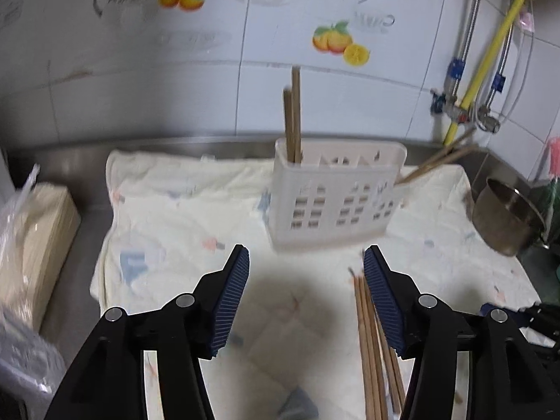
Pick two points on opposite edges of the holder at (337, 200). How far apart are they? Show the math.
True size ≈ 14.9 cm
Edges: (336, 245), (338, 140)
Size in the image = √((338 - 336)² + (245 - 140)²) = 105 px
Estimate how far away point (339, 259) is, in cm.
35.6
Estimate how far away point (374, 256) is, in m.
0.107
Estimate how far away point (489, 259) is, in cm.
39.0
